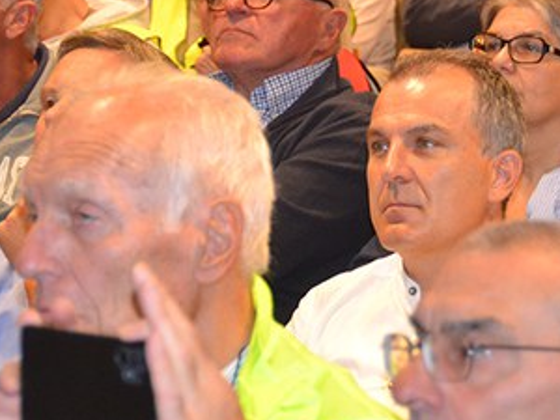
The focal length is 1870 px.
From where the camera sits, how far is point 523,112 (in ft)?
11.4

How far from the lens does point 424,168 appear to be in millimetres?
3102

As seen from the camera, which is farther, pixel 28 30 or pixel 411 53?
pixel 28 30

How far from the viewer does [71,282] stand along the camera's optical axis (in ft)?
6.70

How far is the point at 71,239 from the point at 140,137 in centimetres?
14

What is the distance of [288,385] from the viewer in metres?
2.14

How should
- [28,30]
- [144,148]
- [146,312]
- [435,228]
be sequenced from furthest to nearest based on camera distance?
[28,30] > [435,228] > [144,148] > [146,312]

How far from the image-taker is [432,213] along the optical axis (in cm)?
308

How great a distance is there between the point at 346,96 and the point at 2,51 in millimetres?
837

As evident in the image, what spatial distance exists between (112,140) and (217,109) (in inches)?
5.3

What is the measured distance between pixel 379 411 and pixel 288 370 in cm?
12

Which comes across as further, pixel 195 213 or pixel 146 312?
pixel 195 213

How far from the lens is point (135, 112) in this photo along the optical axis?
2109mm

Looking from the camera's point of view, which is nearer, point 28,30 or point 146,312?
point 146,312

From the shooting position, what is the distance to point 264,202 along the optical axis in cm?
217

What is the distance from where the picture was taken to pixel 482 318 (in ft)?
6.10

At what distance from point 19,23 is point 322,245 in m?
1.02

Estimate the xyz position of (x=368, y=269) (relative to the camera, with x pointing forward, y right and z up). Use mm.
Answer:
(3117, 147, -99)

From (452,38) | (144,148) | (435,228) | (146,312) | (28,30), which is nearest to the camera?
(146,312)

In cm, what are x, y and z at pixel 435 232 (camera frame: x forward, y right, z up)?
(308, 26, -4)

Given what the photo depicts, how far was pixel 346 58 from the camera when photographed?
4.36 metres

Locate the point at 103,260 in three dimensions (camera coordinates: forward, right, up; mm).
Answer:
(2042, -191, -54)

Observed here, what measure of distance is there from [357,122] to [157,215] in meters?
1.73
